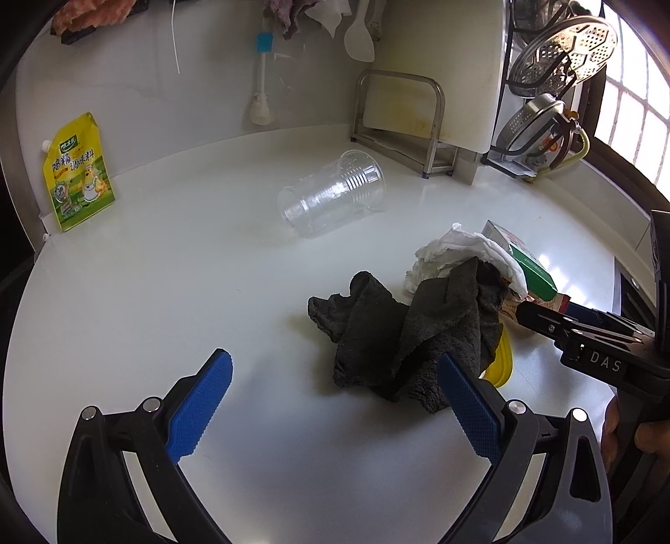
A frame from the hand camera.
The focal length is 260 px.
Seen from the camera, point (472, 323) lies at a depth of 14.0 centimeters.
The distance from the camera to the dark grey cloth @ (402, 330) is 14.3 centimeters.
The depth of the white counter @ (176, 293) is 18.6 centimeters.
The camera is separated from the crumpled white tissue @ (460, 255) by 15.2 centimeters.
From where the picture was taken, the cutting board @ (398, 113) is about 37.6 centimeters away.
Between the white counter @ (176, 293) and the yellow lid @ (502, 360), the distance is 25.8 centimeters.
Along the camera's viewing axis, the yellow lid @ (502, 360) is 14.6 centimeters out.
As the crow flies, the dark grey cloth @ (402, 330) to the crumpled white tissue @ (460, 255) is 6.3 centimeters.
